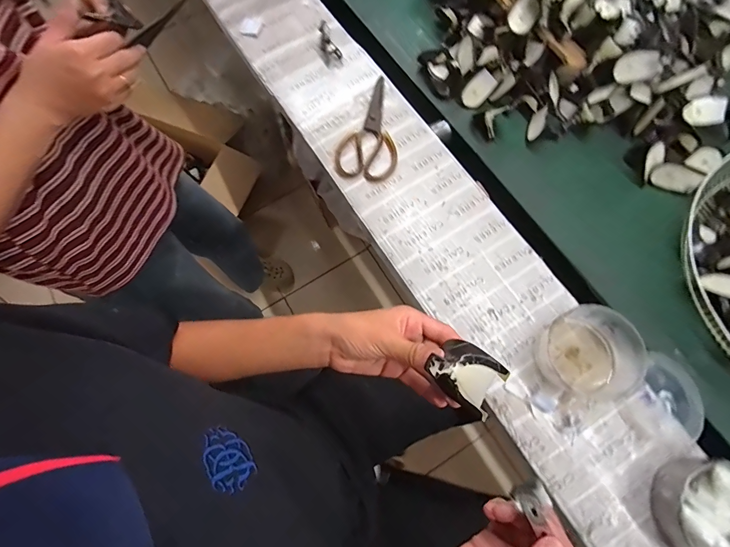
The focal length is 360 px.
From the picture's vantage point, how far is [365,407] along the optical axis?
1.862ft

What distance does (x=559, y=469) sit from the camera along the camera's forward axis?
47.2cm

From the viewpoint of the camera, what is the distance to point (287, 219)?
64.04 inches

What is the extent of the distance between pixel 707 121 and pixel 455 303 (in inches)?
20.54

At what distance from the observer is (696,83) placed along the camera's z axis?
626mm

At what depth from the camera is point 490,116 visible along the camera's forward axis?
24.44 inches

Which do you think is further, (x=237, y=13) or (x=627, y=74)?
(x=237, y=13)

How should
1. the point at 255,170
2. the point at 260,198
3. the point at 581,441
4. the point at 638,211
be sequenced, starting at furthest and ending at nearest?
the point at 260,198 > the point at 255,170 > the point at 638,211 > the point at 581,441

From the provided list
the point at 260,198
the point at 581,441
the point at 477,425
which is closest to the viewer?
the point at 581,441

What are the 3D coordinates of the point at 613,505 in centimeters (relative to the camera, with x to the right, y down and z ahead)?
(31.4, 29.3, 45.6)

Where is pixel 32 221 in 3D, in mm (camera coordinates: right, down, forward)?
(-417, -65, 453)

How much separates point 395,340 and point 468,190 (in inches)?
14.35

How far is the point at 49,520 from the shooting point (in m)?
0.147

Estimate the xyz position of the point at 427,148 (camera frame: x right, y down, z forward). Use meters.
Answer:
(0.110, -0.219, 0.633)

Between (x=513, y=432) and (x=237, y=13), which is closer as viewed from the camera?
(x=513, y=432)

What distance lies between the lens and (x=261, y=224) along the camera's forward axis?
63.86 inches

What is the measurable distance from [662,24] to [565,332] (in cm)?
50.1

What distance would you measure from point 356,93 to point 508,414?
0.601 metres

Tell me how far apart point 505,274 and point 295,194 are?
1212mm

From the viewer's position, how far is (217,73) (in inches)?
57.19

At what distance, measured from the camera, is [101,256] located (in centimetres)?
54.4

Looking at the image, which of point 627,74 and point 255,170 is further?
point 255,170

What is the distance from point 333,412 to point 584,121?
0.646 metres
